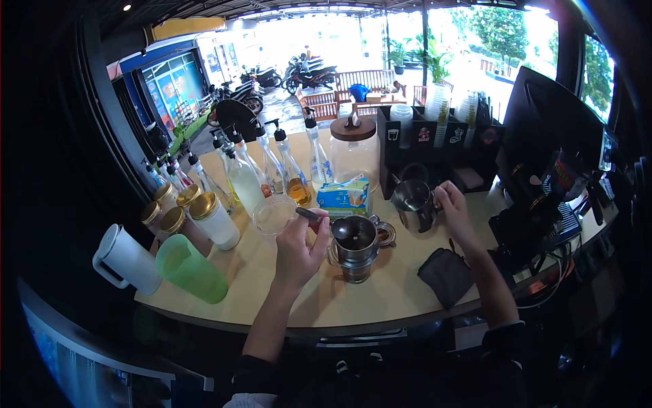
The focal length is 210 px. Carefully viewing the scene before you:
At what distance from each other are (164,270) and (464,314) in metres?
1.28

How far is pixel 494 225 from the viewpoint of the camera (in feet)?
1.61

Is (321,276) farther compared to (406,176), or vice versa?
(406,176)

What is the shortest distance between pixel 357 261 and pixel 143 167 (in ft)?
2.71

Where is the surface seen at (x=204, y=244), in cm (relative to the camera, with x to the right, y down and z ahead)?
(-40.6, 11.0, 58.1)

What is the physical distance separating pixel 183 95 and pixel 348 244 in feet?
28.73

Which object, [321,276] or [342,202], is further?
[342,202]

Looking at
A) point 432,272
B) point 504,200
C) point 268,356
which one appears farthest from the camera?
point 504,200

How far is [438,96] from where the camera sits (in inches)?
17.35

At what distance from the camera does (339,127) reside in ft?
1.72

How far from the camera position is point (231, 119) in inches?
42.23

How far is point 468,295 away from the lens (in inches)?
15.34

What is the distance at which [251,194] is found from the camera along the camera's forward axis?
0.54 meters

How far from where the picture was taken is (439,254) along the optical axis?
0.48 meters

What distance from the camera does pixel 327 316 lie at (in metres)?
0.42

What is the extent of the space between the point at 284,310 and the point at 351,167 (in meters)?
0.56

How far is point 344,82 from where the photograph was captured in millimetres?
4448

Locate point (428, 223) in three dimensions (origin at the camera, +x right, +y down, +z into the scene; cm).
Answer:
(20.8, 2.8, 40.8)

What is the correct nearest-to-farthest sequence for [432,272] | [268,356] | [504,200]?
[268,356] < [432,272] < [504,200]

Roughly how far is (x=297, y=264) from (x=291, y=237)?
0.04 metres

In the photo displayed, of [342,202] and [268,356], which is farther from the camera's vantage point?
[342,202]

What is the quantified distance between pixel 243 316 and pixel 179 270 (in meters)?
0.21

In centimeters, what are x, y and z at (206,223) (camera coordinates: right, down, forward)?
(-34.6, 3.7, 50.8)
